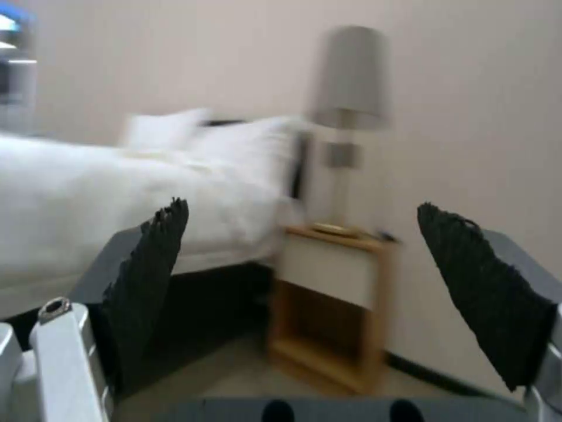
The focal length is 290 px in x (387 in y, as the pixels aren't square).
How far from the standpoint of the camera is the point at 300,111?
156.7 cm

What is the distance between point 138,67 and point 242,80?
1.14 m

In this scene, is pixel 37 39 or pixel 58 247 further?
pixel 37 39

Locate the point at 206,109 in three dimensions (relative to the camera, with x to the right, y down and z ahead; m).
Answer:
(-0.509, -0.522, 1.929)

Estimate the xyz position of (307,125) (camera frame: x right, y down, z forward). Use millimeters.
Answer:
(135, -344, 1515)

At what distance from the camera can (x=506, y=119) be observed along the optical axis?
1.11 metres

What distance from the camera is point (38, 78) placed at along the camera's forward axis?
2.62 meters

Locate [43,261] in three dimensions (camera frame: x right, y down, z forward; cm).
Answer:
(-42.8, 6.6, 50.6)

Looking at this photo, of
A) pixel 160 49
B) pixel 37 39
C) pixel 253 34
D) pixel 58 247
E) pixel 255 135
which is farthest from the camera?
pixel 37 39

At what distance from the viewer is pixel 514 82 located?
3.615ft

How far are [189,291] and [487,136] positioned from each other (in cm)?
125.0

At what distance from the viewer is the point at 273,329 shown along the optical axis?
3.849ft

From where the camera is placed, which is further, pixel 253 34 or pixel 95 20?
pixel 95 20

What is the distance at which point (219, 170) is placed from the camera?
3.232ft

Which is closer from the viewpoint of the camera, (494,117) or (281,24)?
(494,117)

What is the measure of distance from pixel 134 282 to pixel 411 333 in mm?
1381

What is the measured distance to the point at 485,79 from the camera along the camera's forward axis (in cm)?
115.1

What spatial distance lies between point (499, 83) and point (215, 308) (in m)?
1.34

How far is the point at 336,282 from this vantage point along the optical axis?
3.386ft

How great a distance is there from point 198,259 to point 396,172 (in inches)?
37.03

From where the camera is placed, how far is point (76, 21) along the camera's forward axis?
2808mm

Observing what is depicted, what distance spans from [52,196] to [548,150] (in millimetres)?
1502

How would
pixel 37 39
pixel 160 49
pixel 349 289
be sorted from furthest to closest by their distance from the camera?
pixel 37 39, pixel 160 49, pixel 349 289
